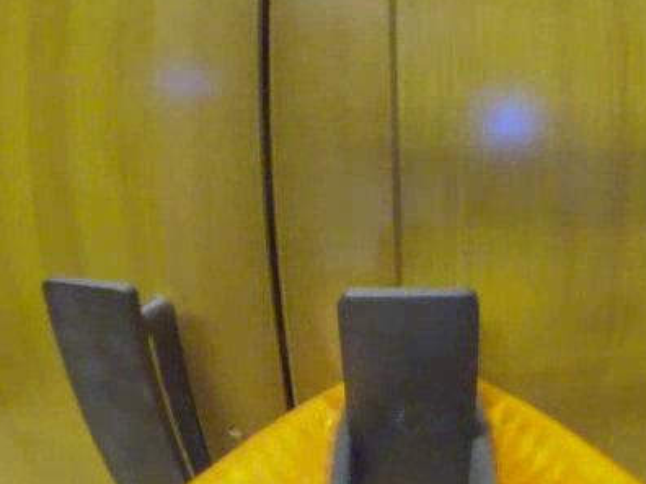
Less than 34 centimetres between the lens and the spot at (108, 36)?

Yes

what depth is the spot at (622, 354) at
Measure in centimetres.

Around 13.7 centimetres

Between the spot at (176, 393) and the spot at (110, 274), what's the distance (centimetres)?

Around 4.9 centimetres

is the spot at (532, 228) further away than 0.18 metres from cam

No

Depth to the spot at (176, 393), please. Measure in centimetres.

Around 14.8 centimetres

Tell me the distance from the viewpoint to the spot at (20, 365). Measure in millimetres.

Around 187 millimetres

